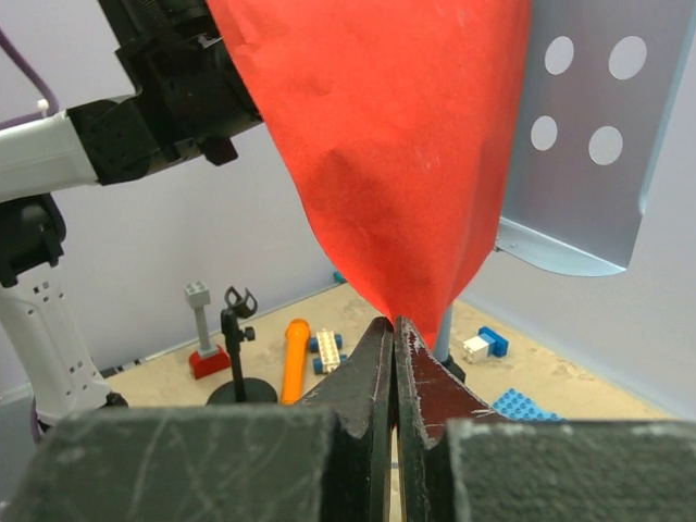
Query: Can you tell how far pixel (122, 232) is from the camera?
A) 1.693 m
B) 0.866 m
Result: B) 0.866 m
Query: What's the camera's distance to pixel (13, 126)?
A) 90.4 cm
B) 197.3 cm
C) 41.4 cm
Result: C) 41.4 cm
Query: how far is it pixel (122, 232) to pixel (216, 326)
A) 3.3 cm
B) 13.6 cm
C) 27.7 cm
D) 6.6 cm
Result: C) 27.7 cm
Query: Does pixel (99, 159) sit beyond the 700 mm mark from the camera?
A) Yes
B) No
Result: B) No
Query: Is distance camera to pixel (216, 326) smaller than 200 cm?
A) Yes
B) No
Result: A) Yes
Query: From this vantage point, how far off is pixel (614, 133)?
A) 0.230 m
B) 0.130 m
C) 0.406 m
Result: A) 0.230 m
